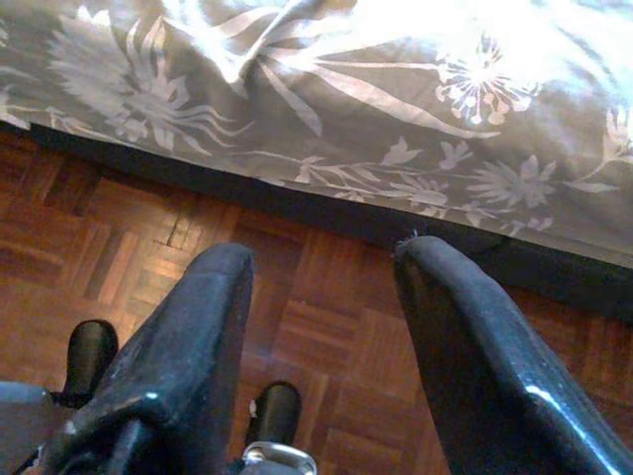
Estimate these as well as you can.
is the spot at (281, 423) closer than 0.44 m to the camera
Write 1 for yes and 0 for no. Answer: 0
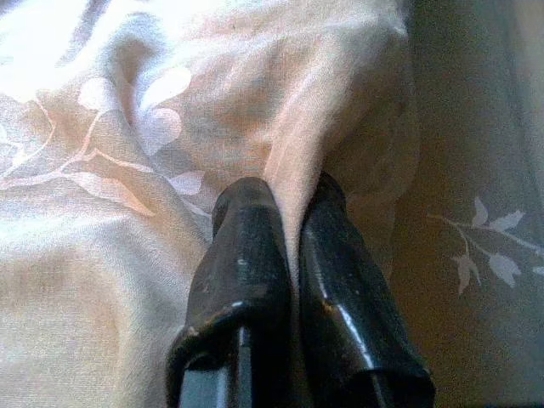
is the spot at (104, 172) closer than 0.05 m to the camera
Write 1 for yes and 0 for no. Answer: 0
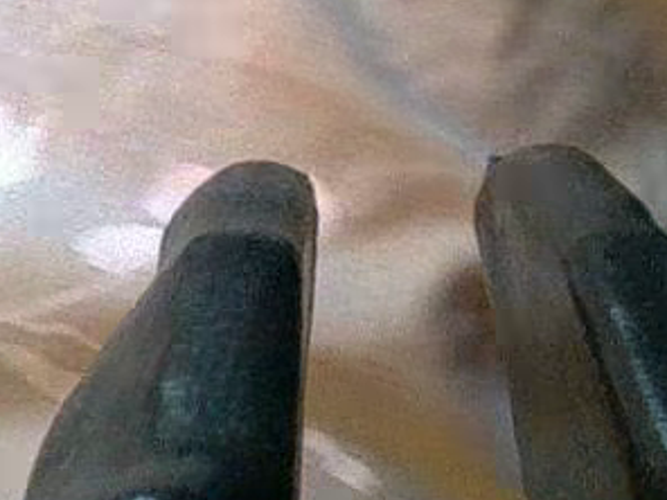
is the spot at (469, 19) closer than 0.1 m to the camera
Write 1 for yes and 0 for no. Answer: 0
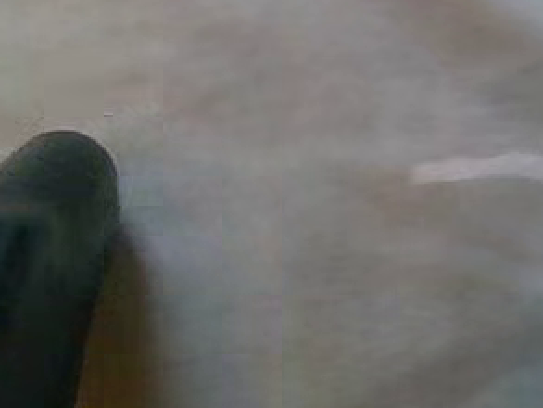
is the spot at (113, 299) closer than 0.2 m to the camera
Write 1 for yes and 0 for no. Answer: 1
